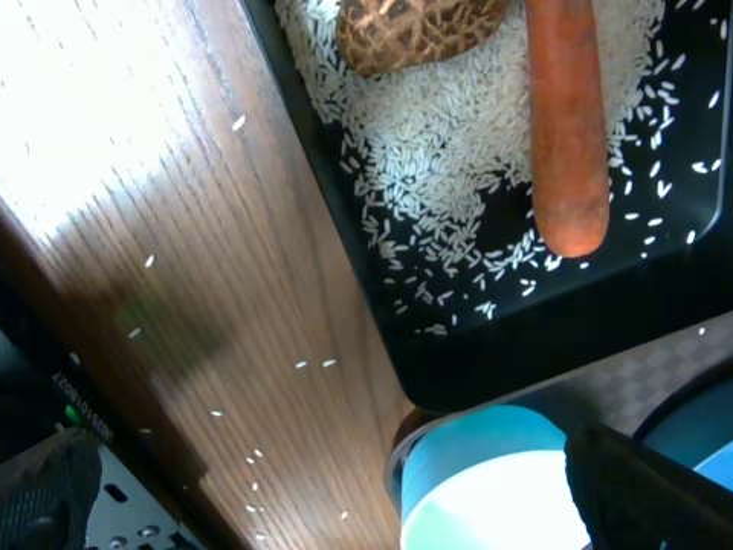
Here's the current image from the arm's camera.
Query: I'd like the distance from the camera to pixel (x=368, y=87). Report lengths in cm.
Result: It's 18.6 centimeters away.
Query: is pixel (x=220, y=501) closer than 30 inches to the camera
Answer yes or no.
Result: Yes.
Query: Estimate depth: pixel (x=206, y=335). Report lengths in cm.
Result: The depth is 23.5 centimeters.
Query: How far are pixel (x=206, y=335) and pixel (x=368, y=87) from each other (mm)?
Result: Somewhere around 135 millimeters.
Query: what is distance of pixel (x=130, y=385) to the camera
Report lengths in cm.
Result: Maybe 24.2 centimeters.
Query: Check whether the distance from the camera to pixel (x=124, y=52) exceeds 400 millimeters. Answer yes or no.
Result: No.
